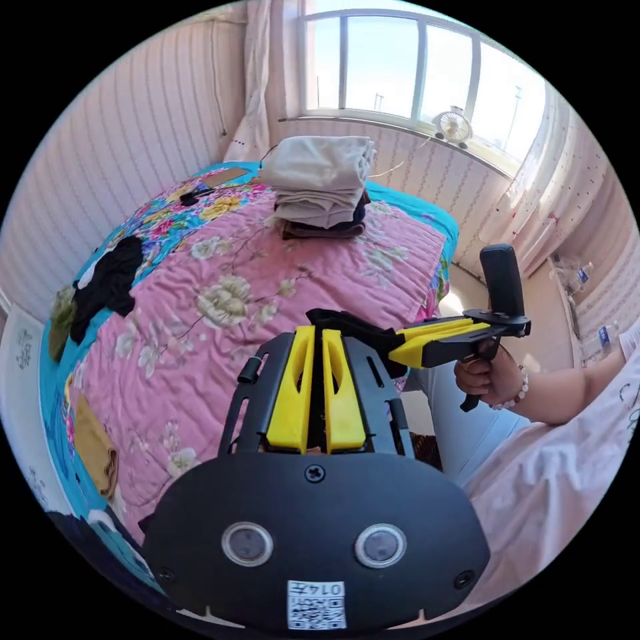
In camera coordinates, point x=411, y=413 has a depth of 95 cm.
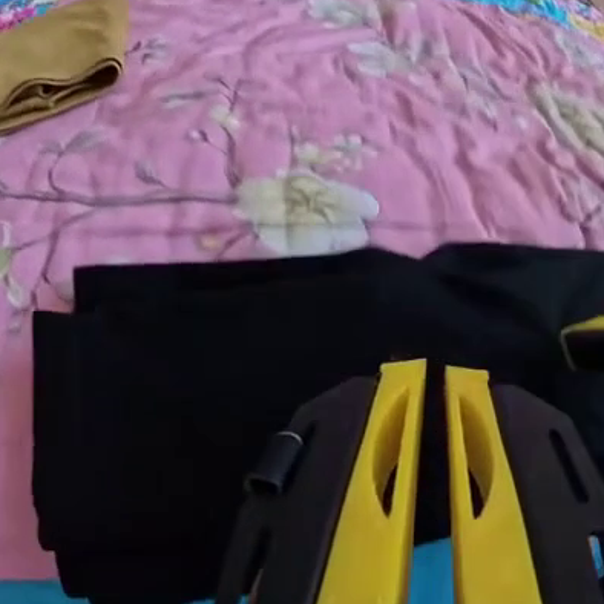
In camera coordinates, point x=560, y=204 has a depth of 37 cm.
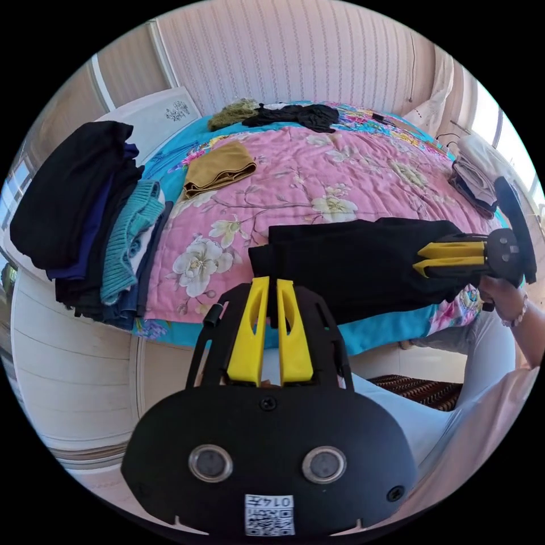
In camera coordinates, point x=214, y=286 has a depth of 30 cm.
